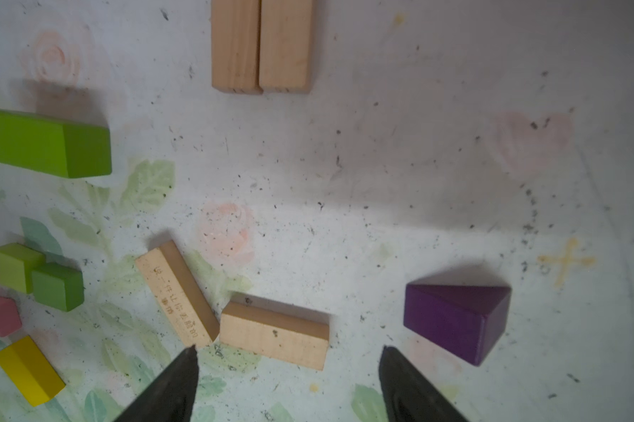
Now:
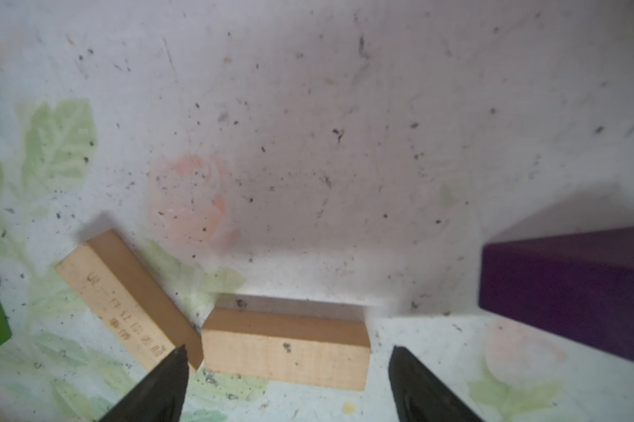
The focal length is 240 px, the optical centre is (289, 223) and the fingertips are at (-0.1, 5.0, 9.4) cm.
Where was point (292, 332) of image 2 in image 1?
[280, 324]
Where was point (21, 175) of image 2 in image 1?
[121, 198]
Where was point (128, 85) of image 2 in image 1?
[199, 158]
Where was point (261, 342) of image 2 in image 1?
[258, 327]
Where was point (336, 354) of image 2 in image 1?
[306, 342]
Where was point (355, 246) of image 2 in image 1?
[326, 273]
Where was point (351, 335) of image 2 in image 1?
[318, 331]
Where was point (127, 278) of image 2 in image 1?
[178, 273]
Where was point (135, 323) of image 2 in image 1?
[178, 303]
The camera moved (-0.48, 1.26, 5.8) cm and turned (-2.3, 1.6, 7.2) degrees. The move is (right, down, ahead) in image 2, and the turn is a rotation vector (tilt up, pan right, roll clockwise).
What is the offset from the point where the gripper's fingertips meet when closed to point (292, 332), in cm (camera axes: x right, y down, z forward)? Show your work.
In image 1: (280, 324)
Lens distortion: small, but non-square pixels can throw off triangulation
Estimated depth ≈ 10.7 cm
Right of the camera ≈ 0.1 cm
Down from the camera ≈ 4.5 cm
Offset = (right, down, depth) − fingertips = (0.1, 4.5, 10.7) − (-0.1, 5.0, 9.4) = (0.2, -0.5, 1.3) cm
Would the fingertips close on that exact spot? maybe
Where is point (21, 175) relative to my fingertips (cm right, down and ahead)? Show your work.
In image 1: (121, 198)
Lens distortion: small
Corrected for the turn = (121, 198) rotated by (2.3, -1.6, -7.2) degrees = (108, 210)
Disparity in x = 108 − 21 = 87 px
Pixels from centre = 108 − 289 = -181 px
Depth = (focal length × move right − pixels from centre × move ahead) / disparity = (240 × (-0.48) − (-181) × 5.8) / 87 = (-115.2 − (-1049.8)) / 87 = 934.6 / 87 = 10.7 cm
Right of the camera = (x − centre x) × depth / focal length = (21 − 289) × 10.7 / 240 = -11.9 cm
Down from the camera = (y − centre y) × depth / focal length = (175 − 223) × 10.7 / 240 = -2.1 cm
Offset = (right, down, depth) − fingertips = (-11.9, -2.1, 10.7) − (-0.1, 5.0, 9.4) = (-11.8, -7.1, 1.3) cm
Would the fingertips close on that exact spot? no
